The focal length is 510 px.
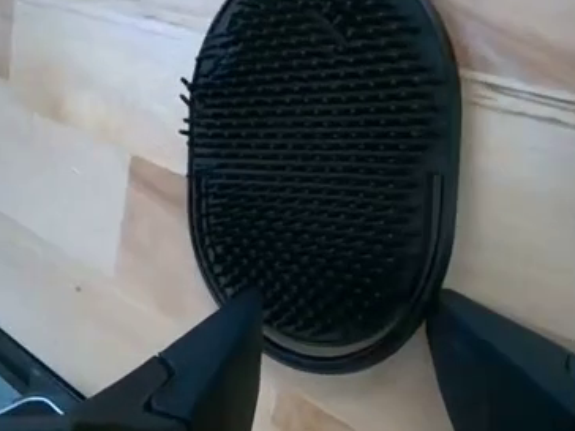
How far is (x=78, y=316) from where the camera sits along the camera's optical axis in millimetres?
189

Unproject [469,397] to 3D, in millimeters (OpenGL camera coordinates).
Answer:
(31, -30, -84)

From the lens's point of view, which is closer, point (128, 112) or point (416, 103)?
point (416, 103)

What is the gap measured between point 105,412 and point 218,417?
17 millimetres

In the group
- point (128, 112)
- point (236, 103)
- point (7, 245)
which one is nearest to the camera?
point (236, 103)

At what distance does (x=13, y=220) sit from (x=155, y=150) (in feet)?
0.291

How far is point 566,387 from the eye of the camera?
63 millimetres

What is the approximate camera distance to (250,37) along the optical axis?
0.120 metres

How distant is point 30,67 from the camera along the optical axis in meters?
0.184

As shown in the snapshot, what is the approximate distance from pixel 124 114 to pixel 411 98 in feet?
0.313

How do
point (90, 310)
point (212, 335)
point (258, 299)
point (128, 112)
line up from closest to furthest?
point (212, 335)
point (258, 299)
point (128, 112)
point (90, 310)

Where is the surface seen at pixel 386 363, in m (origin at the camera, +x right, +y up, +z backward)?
(0.023, -0.035, -0.119)

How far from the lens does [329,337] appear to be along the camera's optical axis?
11.8cm

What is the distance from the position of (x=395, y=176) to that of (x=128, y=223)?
0.313ft

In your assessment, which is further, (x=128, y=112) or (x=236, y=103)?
(x=128, y=112)

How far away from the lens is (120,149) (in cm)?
16.3

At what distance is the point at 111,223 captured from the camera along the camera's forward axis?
17.0 centimetres

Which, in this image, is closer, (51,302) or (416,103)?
(416,103)

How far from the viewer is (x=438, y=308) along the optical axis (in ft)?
0.323

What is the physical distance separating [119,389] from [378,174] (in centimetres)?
6.5

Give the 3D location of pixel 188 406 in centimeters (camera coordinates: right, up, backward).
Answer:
(-1.2, -2.3, -6.1)

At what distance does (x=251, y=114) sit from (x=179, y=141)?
0.033 meters

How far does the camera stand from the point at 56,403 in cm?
18.9
